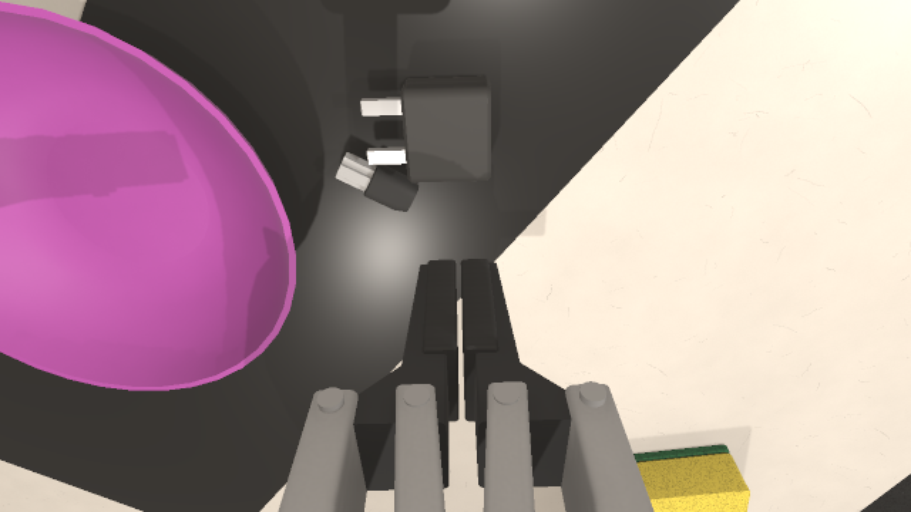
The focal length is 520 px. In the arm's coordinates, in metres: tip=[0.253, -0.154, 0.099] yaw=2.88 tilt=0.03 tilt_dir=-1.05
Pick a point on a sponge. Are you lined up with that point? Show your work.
Sponge: at (693, 480)
Where the gripper would land: (460, 155)
Offset right in the image: about 0.148 m
Offset up in the image: about -0.223 m
Image right, in the arm's axes = (cos(yaw), sin(yaw)) = (cos(2.88), sin(2.88)) = (-0.966, 0.259)
Image up, in the arm's axes = (-sin(yaw), cos(yaw)) = (-0.259, -0.966)
Move = offset right * image right + offset up * image up = 0.148 * (-0.966, 0.259) + (-0.223) * (-0.259, -0.966) = (-0.085, 0.254) m
Target = tip + move = (0.253, -0.154) + (-0.085, 0.254) = (0.168, 0.100) m
Length of the move = sqrt((-0.085)^2 + 0.254^2) = 0.268 m
Lined up (within 0.02 m)? 0.268 >= 0.02, so no
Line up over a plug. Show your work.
Plug: at (439, 128)
Where the gripper would land: (460, 155)
Offset right in the image: about -0.008 m
Offset up in the image: about 0.012 m
Image right, in the arm's axes = (cos(yaw), sin(yaw)) = (cos(2.88), sin(2.88)) = (-0.966, 0.259)
Image up, in the arm's axes = (-sin(yaw), cos(yaw)) = (-0.259, -0.966)
Move = offset right * image right + offset up * image up = -0.008 * (-0.966, 0.259) + 0.012 * (-0.259, -0.966) = (0.005, -0.014) m
Target = tip + move = (0.253, -0.154) + (0.005, -0.014) = (0.258, -0.168) m
Length of the move = sqrt(0.005^2 + (-0.014)^2) = 0.015 m
Lined up to begin with (within 0.02 m)? 0.015 < 0.02, so yes
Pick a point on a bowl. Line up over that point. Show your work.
Bowl: at (128, 216)
Where the gripper would land: (460, 155)
Offset right in the image: about -0.166 m
Offset up in the image: about -0.037 m
Image right, in the arm's axes = (cos(yaw), sin(yaw)) = (cos(2.88), sin(2.88)) = (-0.966, 0.259)
Image up, in the arm's axes = (-sin(yaw), cos(yaw)) = (-0.259, -0.966)
Move = offset right * image right + offset up * image up = -0.166 * (-0.966, 0.259) + (-0.037) * (-0.259, -0.966) = (0.170, -0.007) m
Target = tip + move = (0.253, -0.154) + (0.170, -0.007) = (0.423, -0.161) m
Length of the move = sqrt(0.170^2 + (-0.007)^2) = 0.170 m
Lined up to begin with (within 0.02 m)? 0.170 >= 0.02, so no
